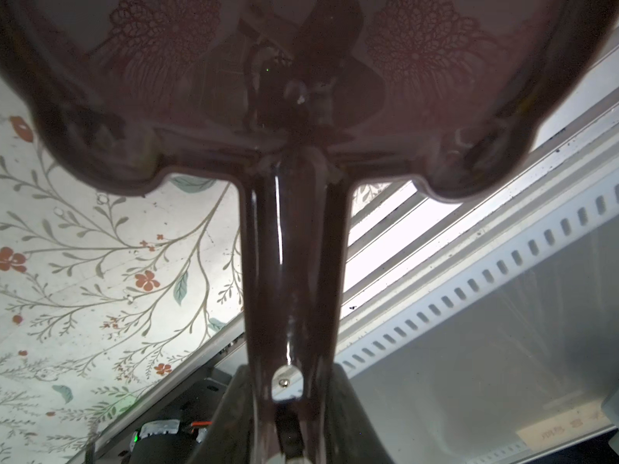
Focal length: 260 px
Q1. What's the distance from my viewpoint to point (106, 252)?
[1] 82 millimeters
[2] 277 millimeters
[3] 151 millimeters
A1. 3

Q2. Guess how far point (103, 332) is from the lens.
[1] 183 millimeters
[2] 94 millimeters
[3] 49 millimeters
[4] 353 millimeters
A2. 1

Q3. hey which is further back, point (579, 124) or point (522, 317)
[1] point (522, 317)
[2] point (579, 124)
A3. 1

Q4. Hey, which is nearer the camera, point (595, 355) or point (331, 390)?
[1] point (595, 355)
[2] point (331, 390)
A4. 2

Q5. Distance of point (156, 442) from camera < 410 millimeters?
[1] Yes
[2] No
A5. 1

